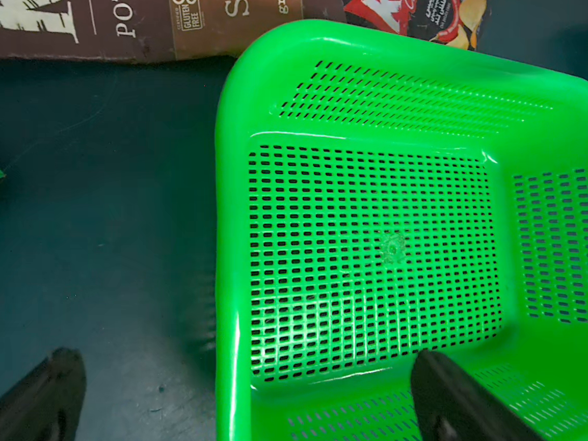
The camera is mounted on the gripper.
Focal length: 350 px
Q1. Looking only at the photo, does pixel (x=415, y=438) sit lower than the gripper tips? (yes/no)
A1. Yes.

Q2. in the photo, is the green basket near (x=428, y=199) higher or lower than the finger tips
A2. Higher.

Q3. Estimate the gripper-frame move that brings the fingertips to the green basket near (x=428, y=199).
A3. Right: 0.169 m / down: 0.079 m / forward: 0.219 m.

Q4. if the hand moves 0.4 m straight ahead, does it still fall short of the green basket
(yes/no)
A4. No.

